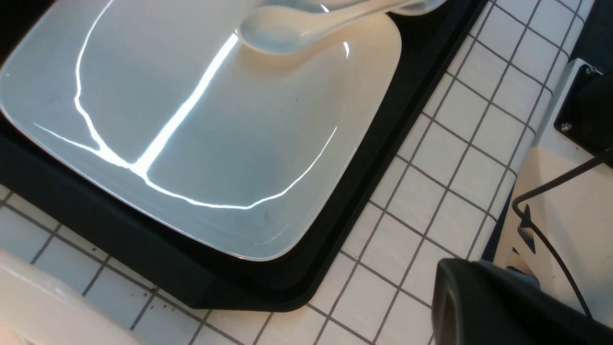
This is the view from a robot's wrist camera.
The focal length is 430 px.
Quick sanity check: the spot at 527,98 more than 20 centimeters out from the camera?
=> yes
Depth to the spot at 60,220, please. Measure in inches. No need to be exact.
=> 11 inches
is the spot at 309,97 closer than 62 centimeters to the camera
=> yes
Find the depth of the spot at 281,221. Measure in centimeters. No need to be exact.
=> 31 centimeters
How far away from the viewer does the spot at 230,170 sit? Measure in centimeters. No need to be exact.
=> 32 centimeters
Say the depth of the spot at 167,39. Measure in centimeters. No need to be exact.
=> 33 centimeters
